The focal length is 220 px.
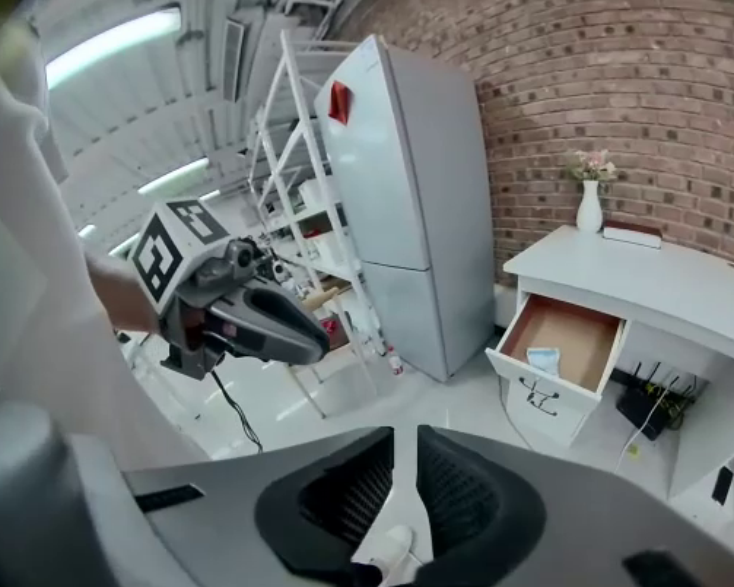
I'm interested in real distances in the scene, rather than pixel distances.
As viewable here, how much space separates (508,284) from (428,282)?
2.340 ft

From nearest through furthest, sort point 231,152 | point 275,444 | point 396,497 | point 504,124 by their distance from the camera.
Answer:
point 396,497
point 504,124
point 275,444
point 231,152

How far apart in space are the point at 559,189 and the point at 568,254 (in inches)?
20.37

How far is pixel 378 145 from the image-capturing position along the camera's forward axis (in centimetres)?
78.7

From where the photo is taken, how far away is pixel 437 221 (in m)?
0.895

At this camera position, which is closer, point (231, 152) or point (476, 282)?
point (476, 282)

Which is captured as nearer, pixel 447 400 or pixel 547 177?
pixel 547 177

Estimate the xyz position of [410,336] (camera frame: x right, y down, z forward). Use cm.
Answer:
(26.4, 26.2, 129.5)

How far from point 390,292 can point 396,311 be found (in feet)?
0.414

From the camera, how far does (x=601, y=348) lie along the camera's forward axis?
434 mm

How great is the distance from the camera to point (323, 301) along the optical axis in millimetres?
1070

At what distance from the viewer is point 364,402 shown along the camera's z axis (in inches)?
51.87

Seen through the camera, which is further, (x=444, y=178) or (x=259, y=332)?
(x=444, y=178)

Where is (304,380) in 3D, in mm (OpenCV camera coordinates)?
(-517, 688, 1677)

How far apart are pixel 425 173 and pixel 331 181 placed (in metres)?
0.598

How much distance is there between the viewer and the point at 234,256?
0.204m

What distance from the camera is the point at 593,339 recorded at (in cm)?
46.9

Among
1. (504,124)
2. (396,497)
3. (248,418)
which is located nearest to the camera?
(396,497)

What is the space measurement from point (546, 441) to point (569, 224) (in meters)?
1.086

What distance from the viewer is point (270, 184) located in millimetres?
2218

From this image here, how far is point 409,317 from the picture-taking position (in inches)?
47.56

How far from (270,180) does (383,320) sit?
1880 mm

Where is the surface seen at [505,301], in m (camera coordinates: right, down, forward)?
(0.944, 0.043, 1.321)
